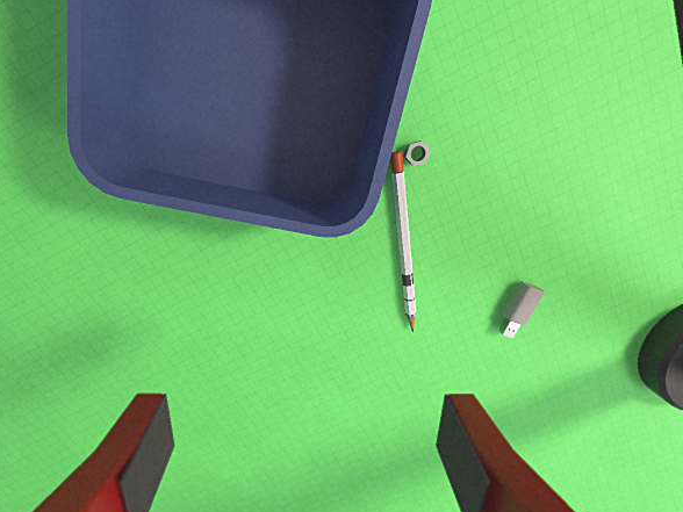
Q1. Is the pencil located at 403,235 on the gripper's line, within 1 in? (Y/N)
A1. N

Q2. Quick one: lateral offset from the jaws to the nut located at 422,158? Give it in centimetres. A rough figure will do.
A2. Roughly 7 cm right for the nut located at 422,158.

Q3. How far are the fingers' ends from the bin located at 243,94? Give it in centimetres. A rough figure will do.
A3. 18 cm away.

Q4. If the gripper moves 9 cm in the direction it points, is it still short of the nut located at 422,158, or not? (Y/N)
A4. Y

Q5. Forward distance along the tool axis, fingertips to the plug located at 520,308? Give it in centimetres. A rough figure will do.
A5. Approximately 14 cm.

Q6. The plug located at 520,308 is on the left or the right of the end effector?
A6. The plug located at 520,308? right.

